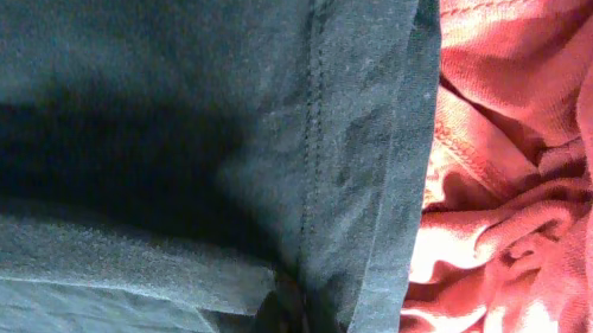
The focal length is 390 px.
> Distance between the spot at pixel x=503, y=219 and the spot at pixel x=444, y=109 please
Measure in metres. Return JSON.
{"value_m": 0.043}
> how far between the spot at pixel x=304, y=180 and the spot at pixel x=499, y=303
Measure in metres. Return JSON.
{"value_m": 0.084}
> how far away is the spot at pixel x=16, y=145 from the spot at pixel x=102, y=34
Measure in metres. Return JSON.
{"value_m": 0.067}
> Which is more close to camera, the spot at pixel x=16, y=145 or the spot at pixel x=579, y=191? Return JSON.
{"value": "spot at pixel x=579, y=191"}
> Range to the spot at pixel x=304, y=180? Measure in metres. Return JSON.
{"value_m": 0.121}
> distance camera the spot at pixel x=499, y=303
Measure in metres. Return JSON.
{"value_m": 0.136}
